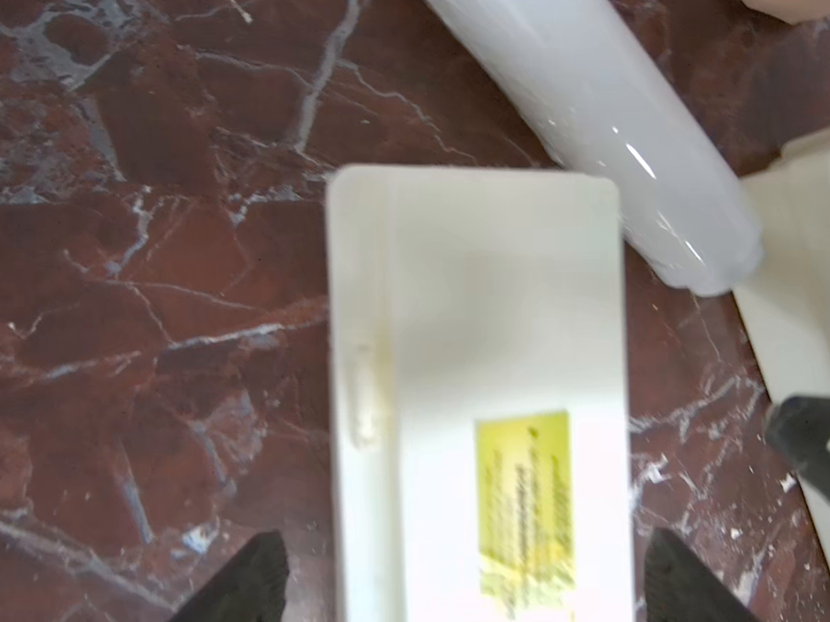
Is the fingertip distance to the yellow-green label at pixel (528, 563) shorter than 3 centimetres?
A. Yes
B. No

B

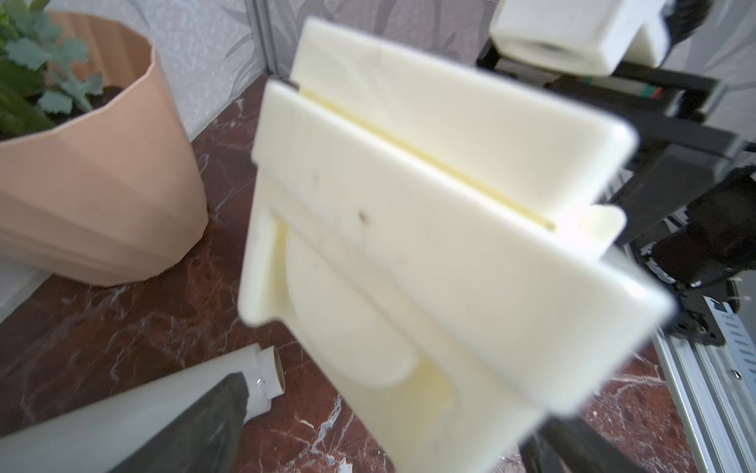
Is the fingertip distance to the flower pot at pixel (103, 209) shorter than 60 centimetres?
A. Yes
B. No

A

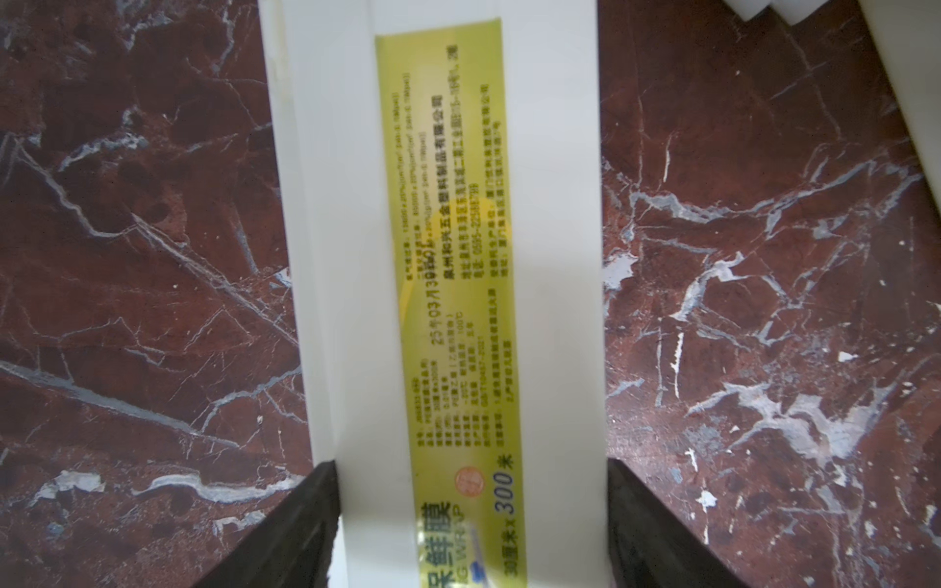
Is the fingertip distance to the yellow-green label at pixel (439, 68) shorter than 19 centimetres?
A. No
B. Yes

B

